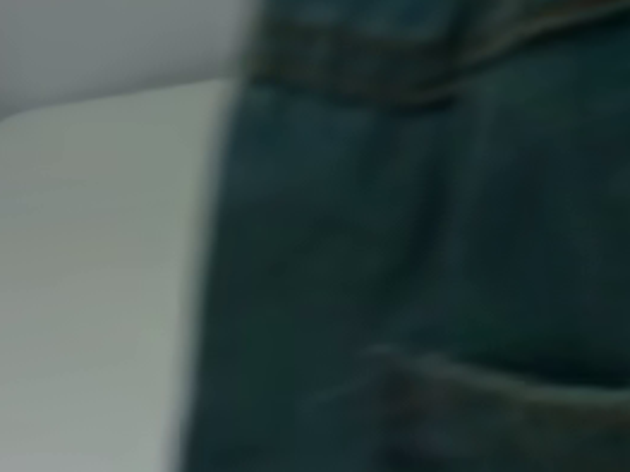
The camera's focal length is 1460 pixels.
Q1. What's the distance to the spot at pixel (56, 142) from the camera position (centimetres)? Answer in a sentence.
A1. The spot at pixel (56, 142) sits 93.0 cm from the camera.

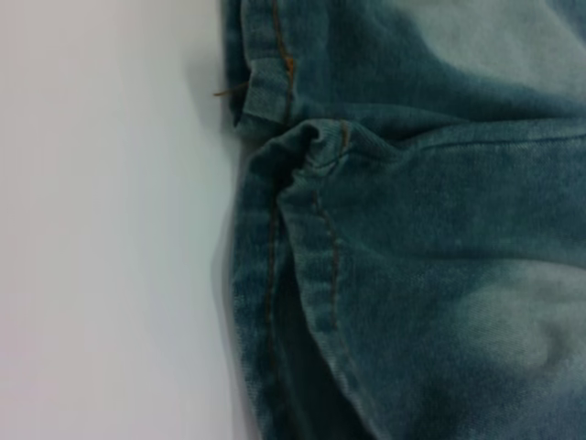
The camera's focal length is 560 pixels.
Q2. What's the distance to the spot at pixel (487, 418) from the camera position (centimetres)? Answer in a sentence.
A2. The spot at pixel (487, 418) sits 21.8 cm from the camera.

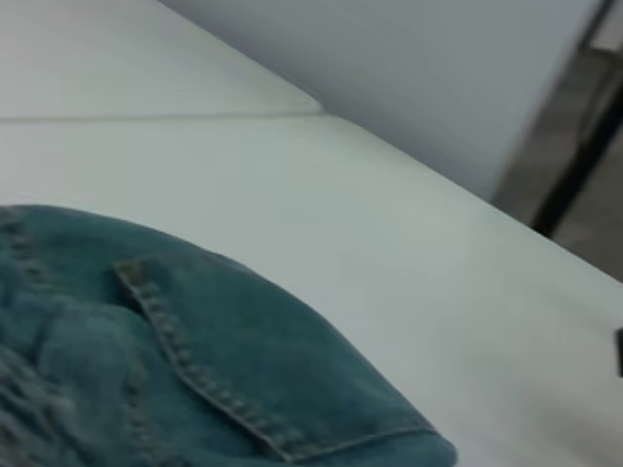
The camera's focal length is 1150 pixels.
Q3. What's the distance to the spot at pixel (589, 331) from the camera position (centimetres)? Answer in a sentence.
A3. The spot at pixel (589, 331) sits 72.3 cm from the camera.

